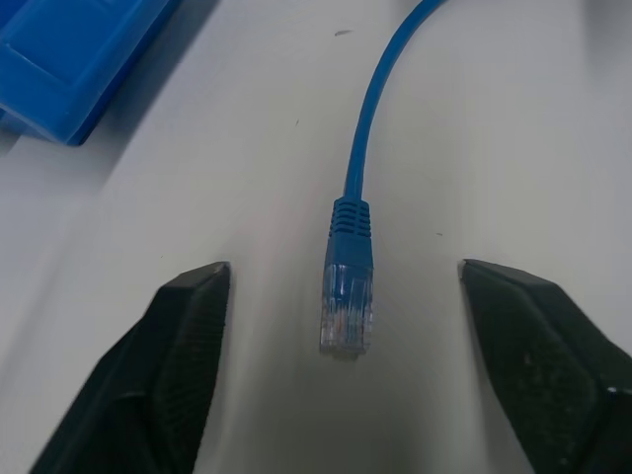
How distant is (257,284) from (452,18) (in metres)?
0.120

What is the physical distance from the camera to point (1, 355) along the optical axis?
11.8cm

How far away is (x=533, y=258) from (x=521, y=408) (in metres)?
0.044

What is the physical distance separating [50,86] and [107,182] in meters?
0.035

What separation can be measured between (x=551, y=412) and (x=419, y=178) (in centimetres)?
7.1

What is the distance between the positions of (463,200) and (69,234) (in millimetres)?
130

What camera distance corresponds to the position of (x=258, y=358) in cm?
10.1

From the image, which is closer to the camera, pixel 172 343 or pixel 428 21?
pixel 172 343

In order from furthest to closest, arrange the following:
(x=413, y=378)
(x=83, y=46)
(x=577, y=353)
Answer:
(x=83, y=46) > (x=413, y=378) > (x=577, y=353)

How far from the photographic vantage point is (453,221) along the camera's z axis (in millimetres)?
111

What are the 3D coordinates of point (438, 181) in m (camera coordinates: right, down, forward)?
(0.037, -0.017, 0.116)

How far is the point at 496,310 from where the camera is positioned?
84mm

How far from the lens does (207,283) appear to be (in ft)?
0.293

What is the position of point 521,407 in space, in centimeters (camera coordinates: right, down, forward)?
(3.9, 3.2, 7.4)

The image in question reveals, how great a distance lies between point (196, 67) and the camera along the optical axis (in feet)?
0.524

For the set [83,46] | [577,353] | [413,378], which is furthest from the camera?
[83,46]

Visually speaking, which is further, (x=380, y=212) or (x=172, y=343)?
(x=380, y=212)

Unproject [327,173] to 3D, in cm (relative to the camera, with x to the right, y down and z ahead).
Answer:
(0.4, -2.1, 12.3)

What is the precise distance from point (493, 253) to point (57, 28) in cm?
14.3

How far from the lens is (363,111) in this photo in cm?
12.8

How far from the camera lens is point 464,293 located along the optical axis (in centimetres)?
10.2

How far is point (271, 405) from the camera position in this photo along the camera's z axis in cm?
9.6
